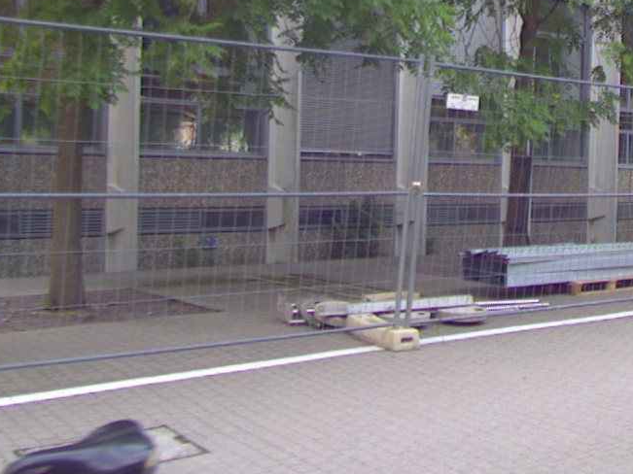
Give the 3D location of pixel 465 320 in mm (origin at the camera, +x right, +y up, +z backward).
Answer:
(1199, -636, -7661)

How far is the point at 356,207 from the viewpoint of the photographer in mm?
16808

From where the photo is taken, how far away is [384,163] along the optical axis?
17.3 meters

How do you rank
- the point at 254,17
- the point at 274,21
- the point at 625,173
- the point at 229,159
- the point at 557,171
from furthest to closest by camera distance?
1. the point at 625,173
2. the point at 557,171
3. the point at 229,159
4. the point at 274,21
5. the point at 254,17

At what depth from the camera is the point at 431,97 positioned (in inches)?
262

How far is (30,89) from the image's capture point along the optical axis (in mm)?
21118

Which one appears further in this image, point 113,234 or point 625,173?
point 625,173

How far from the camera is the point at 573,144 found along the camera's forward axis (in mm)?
20731

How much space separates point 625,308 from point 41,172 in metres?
8.65

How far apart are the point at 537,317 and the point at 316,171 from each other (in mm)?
8895

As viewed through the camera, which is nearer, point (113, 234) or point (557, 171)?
point (113, 234)

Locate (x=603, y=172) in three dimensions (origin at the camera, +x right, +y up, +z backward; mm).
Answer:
(6216, 1329, -20281)

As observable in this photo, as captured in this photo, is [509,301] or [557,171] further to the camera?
[557,171]

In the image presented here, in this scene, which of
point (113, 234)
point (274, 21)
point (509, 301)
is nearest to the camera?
point (274, 21)

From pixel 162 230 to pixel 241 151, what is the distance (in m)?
1.80

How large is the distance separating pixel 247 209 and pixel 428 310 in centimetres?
818

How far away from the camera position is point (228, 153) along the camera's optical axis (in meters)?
15.6

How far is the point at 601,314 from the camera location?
8242 mm

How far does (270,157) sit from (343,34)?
879 cm

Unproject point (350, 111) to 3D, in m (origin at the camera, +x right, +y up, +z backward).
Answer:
(0.63, 2.11, -16.89)

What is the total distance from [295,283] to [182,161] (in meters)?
5.36

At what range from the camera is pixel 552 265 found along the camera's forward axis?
9266mm

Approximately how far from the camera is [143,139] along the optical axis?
15025mm
